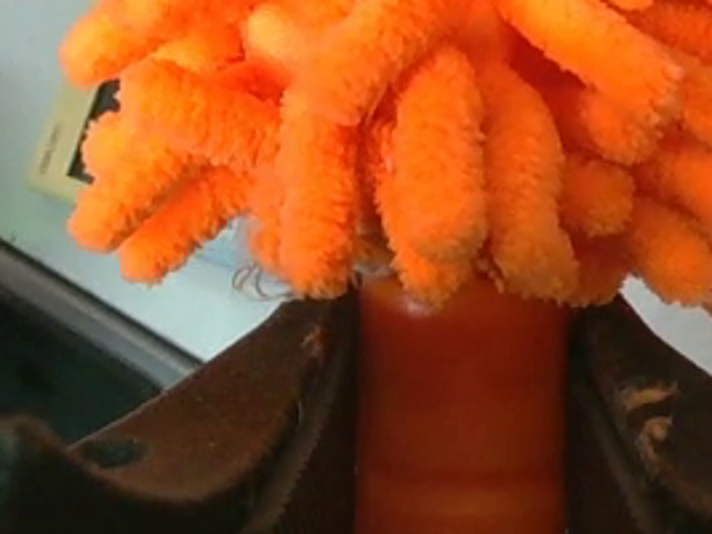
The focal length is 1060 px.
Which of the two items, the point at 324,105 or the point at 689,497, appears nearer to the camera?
the point at 689,497

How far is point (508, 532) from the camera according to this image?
111 millimetres

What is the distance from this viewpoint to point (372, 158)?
100 millimetres

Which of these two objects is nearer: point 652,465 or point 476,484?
point 652,465

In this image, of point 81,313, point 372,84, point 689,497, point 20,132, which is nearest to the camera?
point 689,497

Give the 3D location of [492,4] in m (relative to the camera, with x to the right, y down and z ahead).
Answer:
(0.013, -0.026, 0.101)

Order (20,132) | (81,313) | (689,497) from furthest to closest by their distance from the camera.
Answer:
(20,132), (81,313), (689,497)

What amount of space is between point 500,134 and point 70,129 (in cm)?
28.1

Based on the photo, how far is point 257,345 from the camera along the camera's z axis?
0.358 ft

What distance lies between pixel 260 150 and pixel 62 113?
27.5cm

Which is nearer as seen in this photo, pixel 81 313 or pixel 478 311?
pixel 478 311

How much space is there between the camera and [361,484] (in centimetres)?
11.6

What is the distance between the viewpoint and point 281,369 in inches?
4.02

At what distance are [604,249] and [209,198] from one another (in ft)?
0.137

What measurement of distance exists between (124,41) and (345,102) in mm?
27

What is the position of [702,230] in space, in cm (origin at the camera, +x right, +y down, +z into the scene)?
(3.7, -0.4, 11.0)

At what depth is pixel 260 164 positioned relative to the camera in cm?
10.4

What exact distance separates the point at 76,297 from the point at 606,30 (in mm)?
294

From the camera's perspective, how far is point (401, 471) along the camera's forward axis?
0.113m

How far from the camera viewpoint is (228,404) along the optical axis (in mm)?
93

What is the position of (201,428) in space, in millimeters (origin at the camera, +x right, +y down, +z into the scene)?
(-12, 13, 87)

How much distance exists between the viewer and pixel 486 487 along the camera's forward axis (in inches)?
4.36

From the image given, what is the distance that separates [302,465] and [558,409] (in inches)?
1.67
